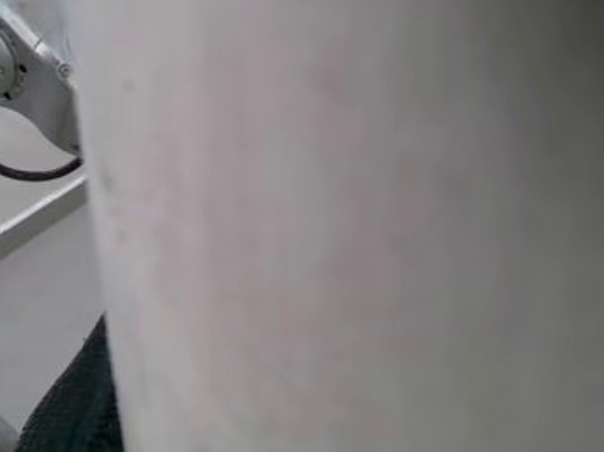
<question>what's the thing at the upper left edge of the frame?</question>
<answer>silver metal mechanical part, likely a robot joint</answer>
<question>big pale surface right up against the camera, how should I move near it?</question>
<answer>back off slowly, avoid bumping it</answer>
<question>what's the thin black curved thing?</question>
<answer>a cable</answer>
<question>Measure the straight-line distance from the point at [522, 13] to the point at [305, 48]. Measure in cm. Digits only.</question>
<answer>1.4</answer>
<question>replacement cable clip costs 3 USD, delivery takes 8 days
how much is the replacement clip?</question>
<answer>The replacement cable clip costs 3 USD.</answer>
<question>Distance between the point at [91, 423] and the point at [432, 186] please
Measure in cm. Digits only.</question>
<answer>4.3</answer>
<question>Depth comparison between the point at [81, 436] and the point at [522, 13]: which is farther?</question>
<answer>point at [81, 436]</answer>
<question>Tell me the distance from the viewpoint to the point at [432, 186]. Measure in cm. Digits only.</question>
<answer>4.8</answer>
